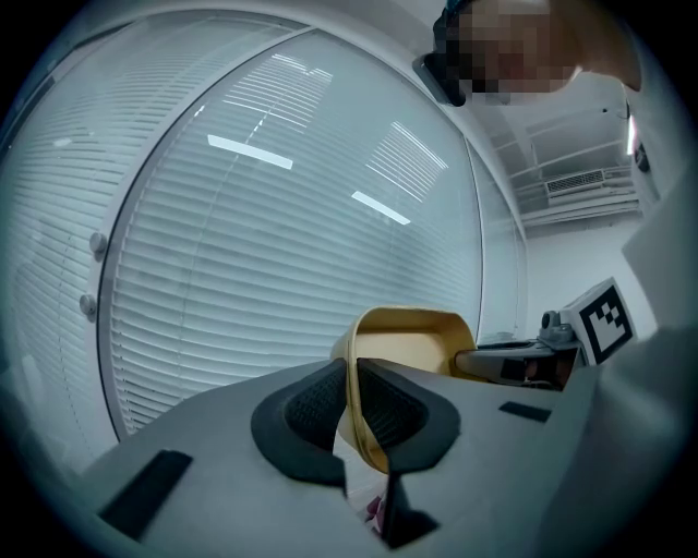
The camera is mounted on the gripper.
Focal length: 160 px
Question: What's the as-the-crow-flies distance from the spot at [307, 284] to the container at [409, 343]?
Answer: roughly 19.5 centimeters

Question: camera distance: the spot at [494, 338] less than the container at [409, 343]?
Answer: no

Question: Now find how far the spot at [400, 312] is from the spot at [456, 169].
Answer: roughly 86.0 centimeters

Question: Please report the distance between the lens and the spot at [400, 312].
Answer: roughly 14.2 centimeters

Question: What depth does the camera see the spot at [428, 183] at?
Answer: roughly 48.2 centimeters

